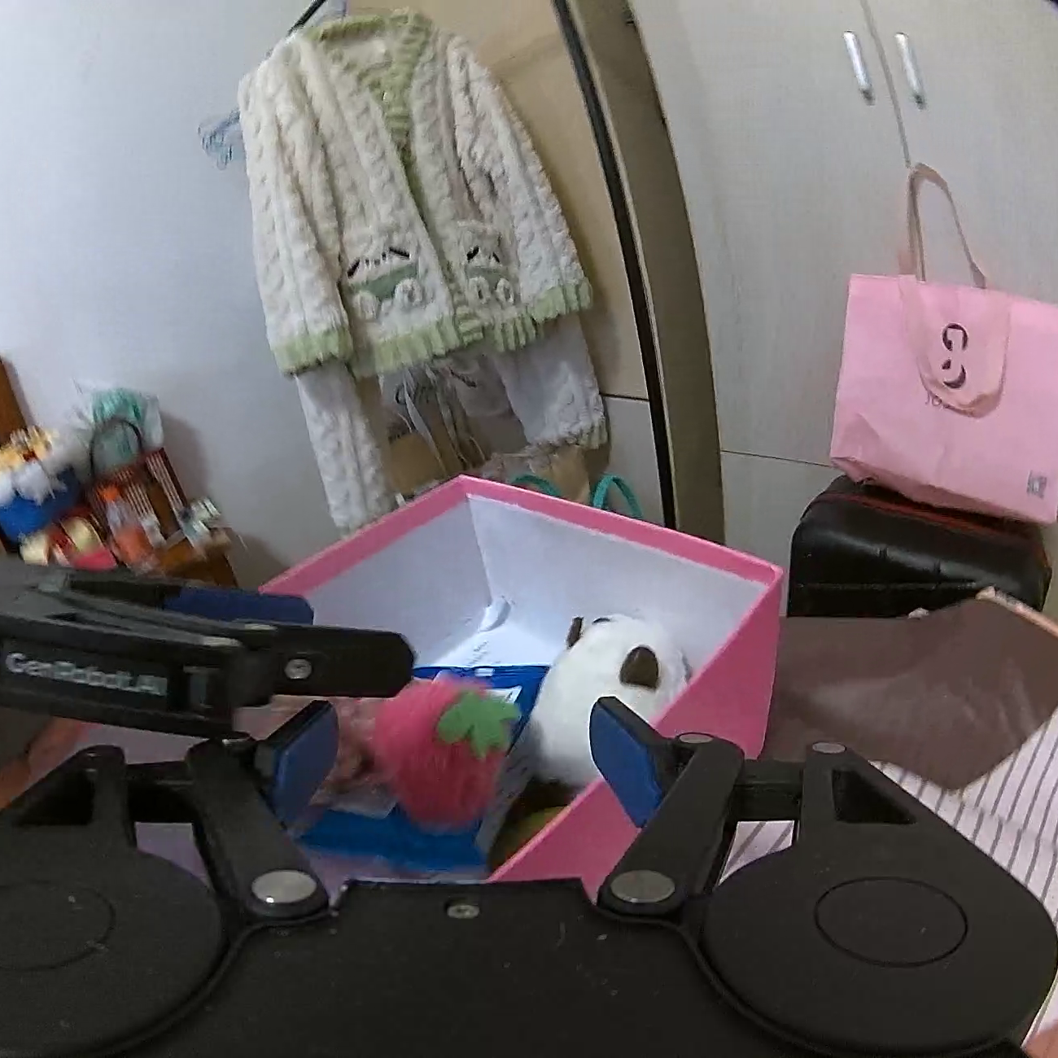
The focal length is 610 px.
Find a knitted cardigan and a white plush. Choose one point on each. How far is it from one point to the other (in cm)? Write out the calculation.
Knitted cardigan: pixel (410, 229), depth ≈ 82.4 cm
White plush: pixel (586, 674), depth ≈ 25.0 cm
Gap across the image ≈ 58.2 cm
Depth gap = 82.4 - 25.0 = 57.4 cm
Straight-line distance = sqrt(gap across the image^2 + depth gap^2) = sqrt(58.2^2 + 57.4^2) = 81.7 cm
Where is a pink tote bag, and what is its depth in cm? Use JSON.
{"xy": [952, 409], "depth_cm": 49.9}
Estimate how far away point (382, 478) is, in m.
1.031
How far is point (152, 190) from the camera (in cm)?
105.9
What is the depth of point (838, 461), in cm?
62.6
